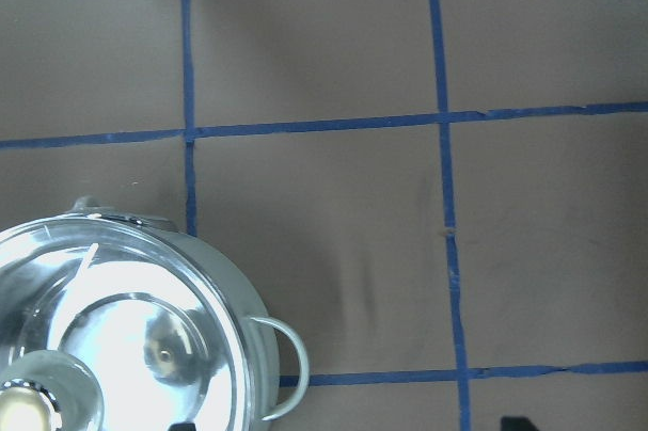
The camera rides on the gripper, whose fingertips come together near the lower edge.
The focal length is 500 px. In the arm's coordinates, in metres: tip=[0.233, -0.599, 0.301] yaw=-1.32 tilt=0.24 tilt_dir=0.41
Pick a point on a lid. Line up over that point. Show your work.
Lid: at (94, 289)
Where the gripper would land: (337, 355)
Gap right in the picture ≈ -0.201 m
Gap up in the picture ≈ 0.062 m
Picture right, in the arm's axes = (cos(yaw), sin(yaw)) = (cos(-1.32), sin(-1.32)) = (0.248, -0.969)
Picture up, in the arm's axes = (-sin(yaw), cos(yaw)) = (0.969, 0.248)
Move = gap right × picture right + gap up × picture up = -0.201 × (0.248, -0.969) + 0.062 × (0.969, 0.248) = (0.010, 0.210) m
Goal = tip + move = (0.233, -0.599) + (0.010, 0.210) = (0.243, -0.389) m
Distance to move = √(0.010² + 0.210²) = 0.210 m
Lined up before moving (within 0.02 m)? 0.210 ≥ 0.02, so no
